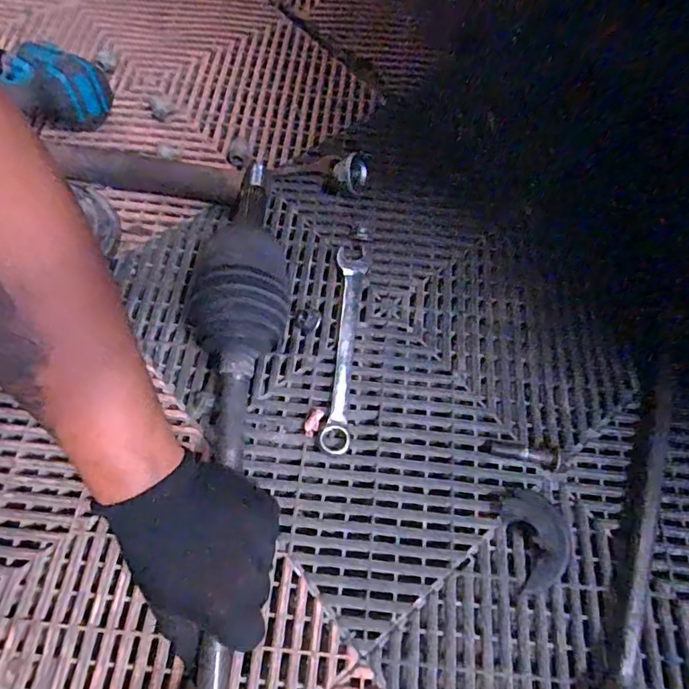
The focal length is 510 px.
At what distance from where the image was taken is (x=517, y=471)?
41.5 centimetres

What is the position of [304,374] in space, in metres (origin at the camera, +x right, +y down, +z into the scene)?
(-0.035, 0.026, 0.447)

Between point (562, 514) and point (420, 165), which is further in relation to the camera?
point (420, 165)

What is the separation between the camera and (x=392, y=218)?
1.710ft

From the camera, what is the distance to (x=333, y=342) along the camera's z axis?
461 millimetres

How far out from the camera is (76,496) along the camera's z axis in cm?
39.4

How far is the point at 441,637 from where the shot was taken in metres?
0.36

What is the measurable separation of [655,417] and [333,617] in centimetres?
31.6

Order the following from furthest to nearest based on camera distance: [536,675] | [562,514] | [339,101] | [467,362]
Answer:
[339,101], [467,362], [562,514], [536,675]

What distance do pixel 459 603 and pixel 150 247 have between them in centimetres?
41.7

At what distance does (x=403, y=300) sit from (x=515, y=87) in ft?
0.83

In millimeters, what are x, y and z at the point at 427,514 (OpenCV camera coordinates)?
(65, 134, 400)

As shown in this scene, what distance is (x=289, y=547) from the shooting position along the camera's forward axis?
15.17 inches

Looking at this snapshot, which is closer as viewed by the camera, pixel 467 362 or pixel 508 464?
pixel 508 464

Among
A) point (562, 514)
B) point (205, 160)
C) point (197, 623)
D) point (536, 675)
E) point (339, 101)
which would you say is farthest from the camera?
point (339, 101)

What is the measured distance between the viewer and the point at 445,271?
49.9 cm

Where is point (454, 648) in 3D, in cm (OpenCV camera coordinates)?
(7.8, 21.6, 36.0)

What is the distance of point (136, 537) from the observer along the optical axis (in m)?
0.31

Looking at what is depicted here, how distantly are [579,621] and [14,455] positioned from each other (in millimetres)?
452

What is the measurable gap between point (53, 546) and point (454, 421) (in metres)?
0.33

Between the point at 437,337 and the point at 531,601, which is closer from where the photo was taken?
the point at 531,601

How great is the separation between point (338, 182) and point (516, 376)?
266mm

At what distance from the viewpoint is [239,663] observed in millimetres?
348
